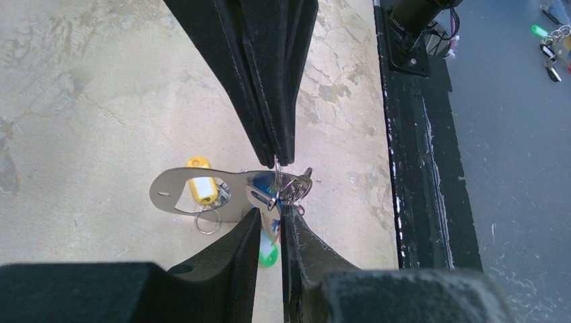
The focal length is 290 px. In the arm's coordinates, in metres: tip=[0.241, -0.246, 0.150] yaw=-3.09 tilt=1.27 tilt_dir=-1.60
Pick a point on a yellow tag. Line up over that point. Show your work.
Yellow tag: pixel (203, 184)
Where the gripper would land: (240, 247)
Offset right in the picture ≈ -0.040 m
Offset up in the picture ≈ 0.051 m
Picture right, in the arm's axes = (cos(yaw), sin(yaw)) = (cos(-3.09), sin(-3.09)) = (-0.999, -0.052)
Picture up, in the arm's axes = (-sin(yaw), cos(yaw)) = (0.052, -0.999)
Move = offset right × picture right + offset up × picture up = -0.040 × (-0.999, -0.052) + 0.051 × (0.052, -0.999) = (0.043, -0.049) m
New position = tip + move = (0.241, -0.246) + (0.043, -0.049) = (0.284, -0.295) m
Distance to move = √(0.043² + (-0.049)²) = 0.065 m
Lined up already (within 0.02 m)? 0.065 ≥ 0.02, so no
